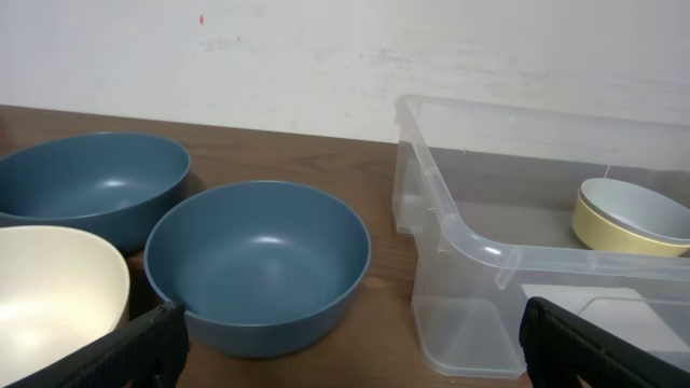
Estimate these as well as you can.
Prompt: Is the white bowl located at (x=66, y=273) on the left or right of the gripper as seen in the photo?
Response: left

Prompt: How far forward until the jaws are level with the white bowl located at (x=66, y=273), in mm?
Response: 134

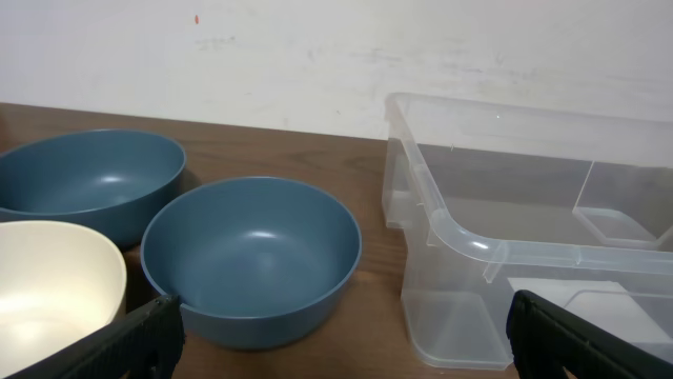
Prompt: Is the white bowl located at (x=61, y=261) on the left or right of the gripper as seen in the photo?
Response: left

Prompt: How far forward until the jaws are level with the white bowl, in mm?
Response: 135

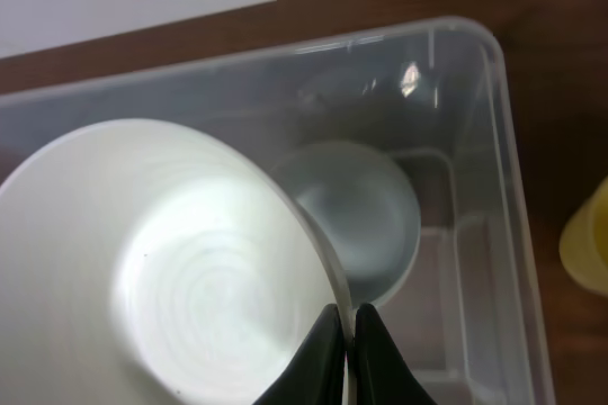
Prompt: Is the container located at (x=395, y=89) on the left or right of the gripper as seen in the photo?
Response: right

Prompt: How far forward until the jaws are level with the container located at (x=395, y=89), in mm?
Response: 155

